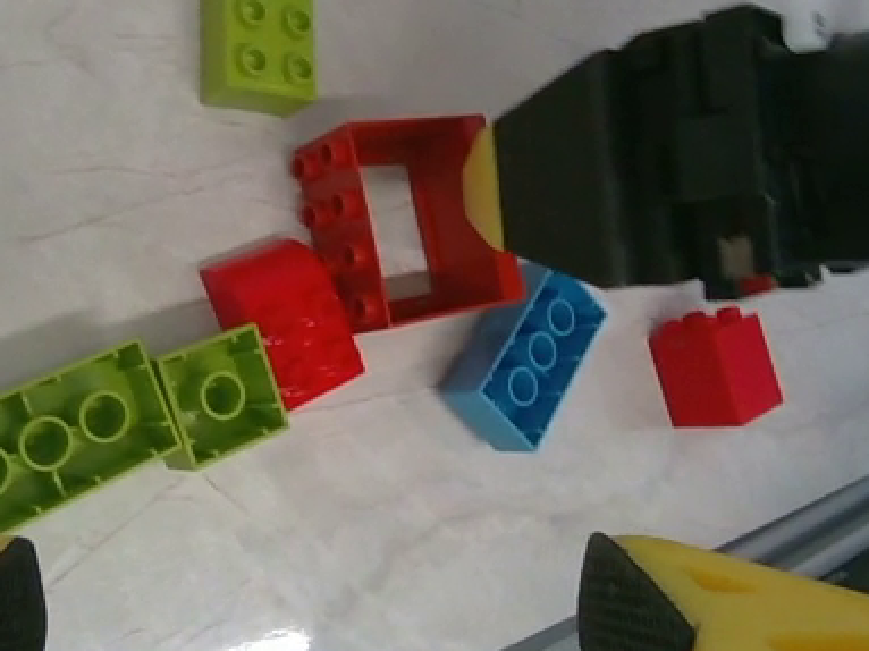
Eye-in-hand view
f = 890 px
Operator: To slide the green brick seen at <53, 438> away from the blue brick seen at <507, 386>, which way should I push it, right or left, from the camera's view?
a. right b. left
Robot: b
Operator: If the gripper were directly over the blue brick seen at <507, 386> but should be over the lime green lego seen at <259, 69>, which way should it shift to correct the error, left or right?
a. left b. right
Robot: a
Operator: To find the lime green lego seen at <259, 69> in the image after spotting the green brick seen at <53, 438>, should I look right or left?
a. left b. right
Robot: b
